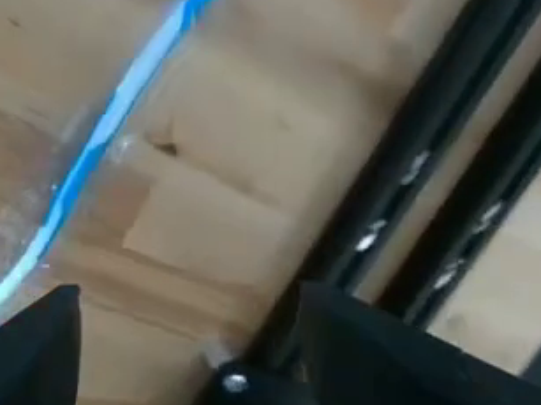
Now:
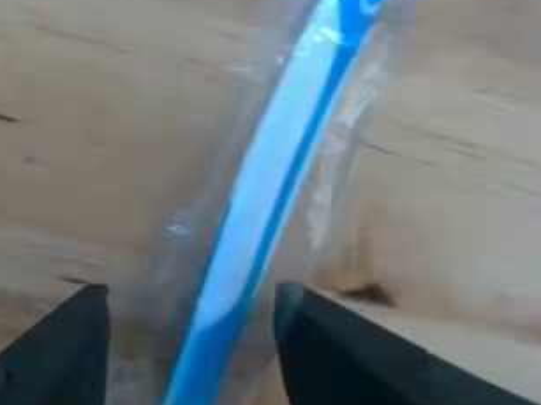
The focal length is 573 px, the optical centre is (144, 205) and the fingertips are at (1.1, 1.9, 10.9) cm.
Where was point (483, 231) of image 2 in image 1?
[226, 131]
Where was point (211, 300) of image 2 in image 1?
[97, 135]
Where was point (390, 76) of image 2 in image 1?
[199, 48]
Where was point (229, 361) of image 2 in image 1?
[97, 166]
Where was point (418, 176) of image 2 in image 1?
[201, 98]
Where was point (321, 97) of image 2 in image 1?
[167, 49]
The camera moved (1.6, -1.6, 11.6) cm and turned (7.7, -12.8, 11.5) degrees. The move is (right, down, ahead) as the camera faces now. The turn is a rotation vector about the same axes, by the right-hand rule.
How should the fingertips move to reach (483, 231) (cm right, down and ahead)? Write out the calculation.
Same point in image 1: (226, 131)
Lens distortion: small
Corrected for the turn = (226, 131) rotated by (-7.7, 12.8, -11.5) degrees = (351, 177)
Disparity in x = 351 - 483 = -132 px
Pixels from centre = 351 - 144 = 207 px
Depth = (focal length × move right - pixels from centre × move ahead) / disparity = (573 × 1.6 - 207 × 11.6) / (-132) = (916.8 - 2401.2) / (-132) = -1484.4 / (-132) = 11.2 cm
Right of the camera = (x - centre x) × depth / focal length = (483 - 144) × 11.2 / 573 = 6.6 cm
Down from the camera = (y - centre y) × depth / focal length = (231 - 205) × 11.2 / 573 = 0.5 cm
From the fingertips = (right, down, depth) - fingertips = (6.6, 0.5, 11.2) - (1.1, 1.9, 10.9) = (5.5, -1.4, 0.3) cm
Is that point where the fingertips would close? no
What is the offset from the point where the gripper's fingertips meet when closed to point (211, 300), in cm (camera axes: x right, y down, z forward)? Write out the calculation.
Same point in image 1: (97, 135)
Lens distortion: small
Corrected for the turn = (97, 135) rotated by (-7.7, 12.8, -11.5) degrees = (220, 210)
Disparity in y = 210 - 300 = -90 px
Pixels from centre = 210 - 205 = 5 px
Depth = (focal length × move down - pixels from centre × move ahead) / disparity = (573 × (-1.6) - 5 × 11.6) / (-90) = (-916.8 - 58) / (-90) = -974.8 / (-90) = 10.8 cm
Right of the camera = (x - centre x) × depth / focal length = (211 - 144) × 10.8 / 573 = 1.3 cm
Down from the camera = (y - centre y) × depth / focal length = (300 - 205) × 10.8 / 573 = 1.8 cm
From the fingertips = (right, down, depth) - fingertips = (1.3, 1.8, 10.8) - (1.1, 1.9, 10.9) = (0.2, -0.1, -0.1) cm
Is that point where the fingertips would close? yes
